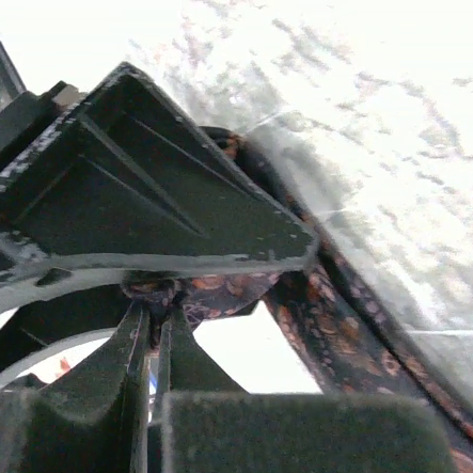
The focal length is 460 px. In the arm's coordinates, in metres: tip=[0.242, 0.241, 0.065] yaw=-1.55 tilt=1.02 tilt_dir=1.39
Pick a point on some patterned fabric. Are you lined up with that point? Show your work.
Patterned fabric: at (359, 352)
Where the gripper would land if lowered straight down: (290, 252)
Gap right in the image ≈ 0.041 m
Gap up in the image ≈ -0.012 m
Image right, in the arm's axes = (cos(yaw), sin(yaw)) = (cos(-1.55), sin(-1.55)) = (0.021, -1.000)
Image up, in the arm's axes = (-sin(yaw), cos(yaw)) = (1.000, 0.021)
Move = gap right · image right + gap up · image up = 0.041 · (0.021, -1.000) + (-0.012) · (1.000, 0.021) = (-0.011, -0.041) m
New position = tip + move = (0.242, 0.241) + (-0.011, -0.041) = (0.231, 0.200) m
Length of the move = √((-0.011)² + (-0.041)²) = 0.042 m
Lined up (within 0.02 m)? 0.042 ≥ 0.02, so no
